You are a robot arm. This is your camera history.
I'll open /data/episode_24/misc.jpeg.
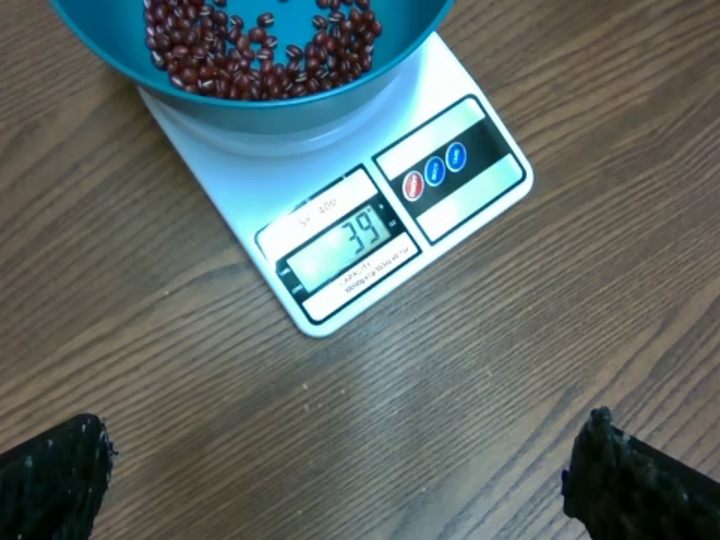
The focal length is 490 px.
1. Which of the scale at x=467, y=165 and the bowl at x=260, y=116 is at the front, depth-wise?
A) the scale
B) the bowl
B
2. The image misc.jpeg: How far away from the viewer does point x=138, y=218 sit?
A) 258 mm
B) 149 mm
A
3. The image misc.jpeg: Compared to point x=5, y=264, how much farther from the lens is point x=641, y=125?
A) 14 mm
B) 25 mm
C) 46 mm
C
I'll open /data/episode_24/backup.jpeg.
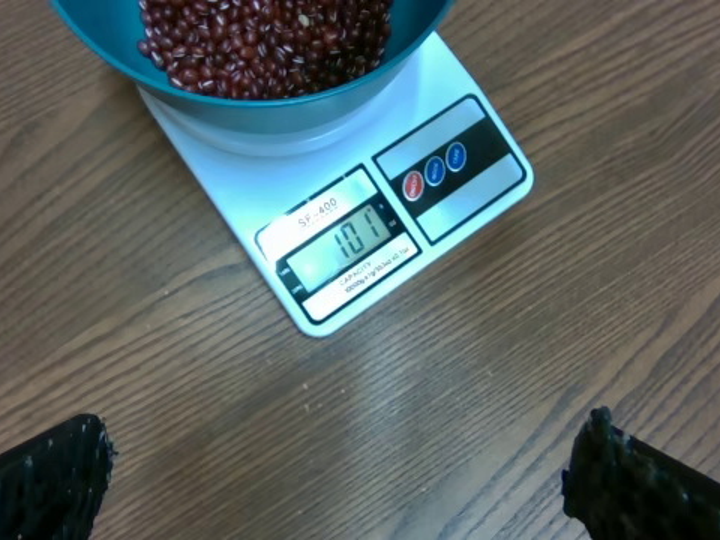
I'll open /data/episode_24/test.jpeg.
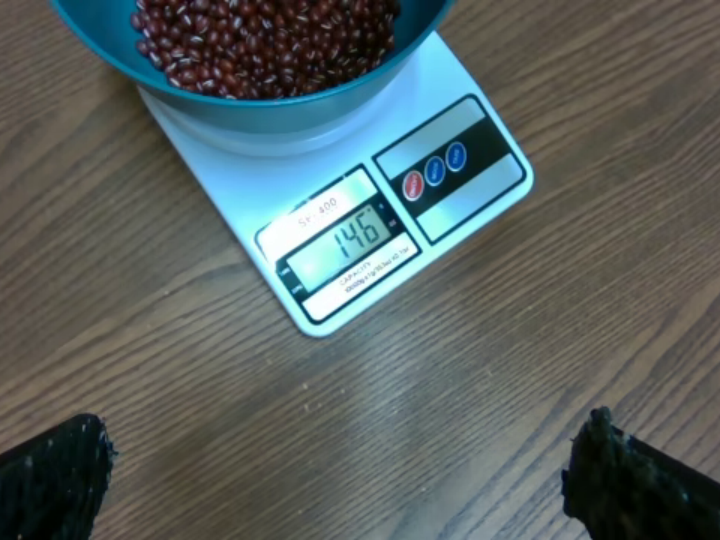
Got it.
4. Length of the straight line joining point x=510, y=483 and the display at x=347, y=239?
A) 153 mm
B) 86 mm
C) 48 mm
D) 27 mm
A
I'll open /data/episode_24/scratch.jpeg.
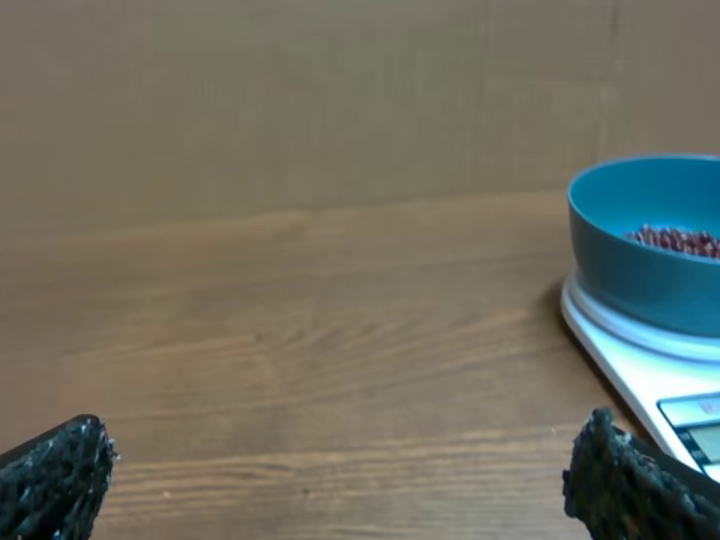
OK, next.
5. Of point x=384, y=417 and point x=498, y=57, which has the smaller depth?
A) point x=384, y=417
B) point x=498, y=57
A
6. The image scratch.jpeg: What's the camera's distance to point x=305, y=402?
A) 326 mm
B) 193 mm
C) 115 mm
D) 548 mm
A
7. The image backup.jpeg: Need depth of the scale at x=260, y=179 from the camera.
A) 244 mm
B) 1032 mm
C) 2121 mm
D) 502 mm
A
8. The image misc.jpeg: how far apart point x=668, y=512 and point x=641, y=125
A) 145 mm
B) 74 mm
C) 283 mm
C
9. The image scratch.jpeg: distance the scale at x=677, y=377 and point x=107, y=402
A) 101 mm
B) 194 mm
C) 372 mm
C
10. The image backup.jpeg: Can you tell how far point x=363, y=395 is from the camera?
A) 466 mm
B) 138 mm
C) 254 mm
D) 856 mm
C
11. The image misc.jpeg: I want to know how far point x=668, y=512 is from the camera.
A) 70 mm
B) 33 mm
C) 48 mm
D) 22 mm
A
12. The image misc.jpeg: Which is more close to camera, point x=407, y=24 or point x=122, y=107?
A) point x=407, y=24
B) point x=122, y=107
A
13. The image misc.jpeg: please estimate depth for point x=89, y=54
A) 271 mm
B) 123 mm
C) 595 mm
A
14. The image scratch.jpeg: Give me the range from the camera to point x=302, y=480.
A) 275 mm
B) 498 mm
A
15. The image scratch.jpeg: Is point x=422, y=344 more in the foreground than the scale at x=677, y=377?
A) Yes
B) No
B
